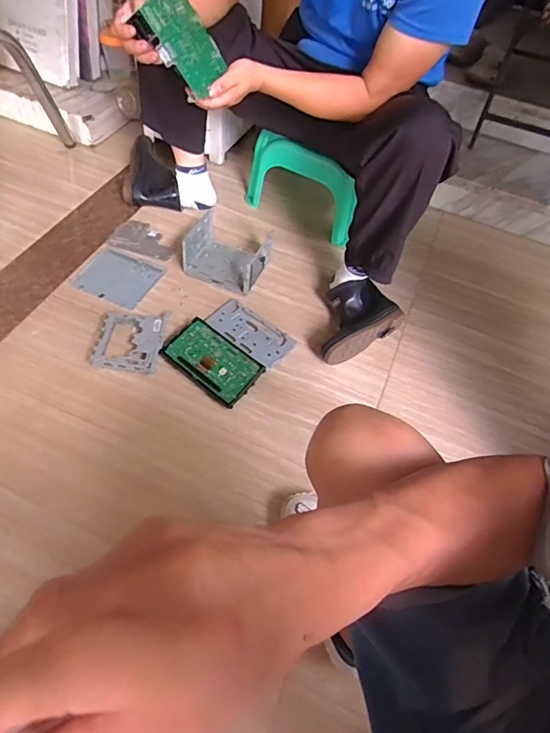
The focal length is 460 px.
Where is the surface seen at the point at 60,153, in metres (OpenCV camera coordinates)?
(-0.644, -0.637, 1.372)

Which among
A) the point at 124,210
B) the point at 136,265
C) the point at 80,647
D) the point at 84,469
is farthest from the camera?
the point at 124,210

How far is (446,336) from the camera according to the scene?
1075 mm

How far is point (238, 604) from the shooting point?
166 mm

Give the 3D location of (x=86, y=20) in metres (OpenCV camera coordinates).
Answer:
(-0.552, -1.010, 1.339)

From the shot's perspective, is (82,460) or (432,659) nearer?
(432,659)

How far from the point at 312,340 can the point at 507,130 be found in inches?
33.35

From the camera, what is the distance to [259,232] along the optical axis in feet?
4.031

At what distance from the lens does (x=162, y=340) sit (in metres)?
0.983

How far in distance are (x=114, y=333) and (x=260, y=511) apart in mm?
489

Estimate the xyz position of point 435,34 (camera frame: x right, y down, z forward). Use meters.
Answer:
(0.276, -0.570, 0.787)

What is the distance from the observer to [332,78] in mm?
828

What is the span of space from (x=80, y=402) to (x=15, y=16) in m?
1.238

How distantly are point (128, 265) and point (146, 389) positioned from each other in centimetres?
37.0

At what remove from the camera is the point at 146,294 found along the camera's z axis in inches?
42.54

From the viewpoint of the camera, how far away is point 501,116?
1.264 m

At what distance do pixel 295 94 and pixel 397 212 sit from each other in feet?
0.969

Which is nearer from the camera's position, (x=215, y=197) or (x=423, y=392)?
(x=423, y=392)

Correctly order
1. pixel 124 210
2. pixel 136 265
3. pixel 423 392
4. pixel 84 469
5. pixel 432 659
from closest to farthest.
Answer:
pixel 432 659, pixel 84 469, pixel 423 392, pixel 136 265, pixel 124 210

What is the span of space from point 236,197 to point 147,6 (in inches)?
23.13

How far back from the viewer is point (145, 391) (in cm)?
92.2

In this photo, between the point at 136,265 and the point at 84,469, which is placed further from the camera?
the point at 136,265

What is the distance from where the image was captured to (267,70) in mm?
829
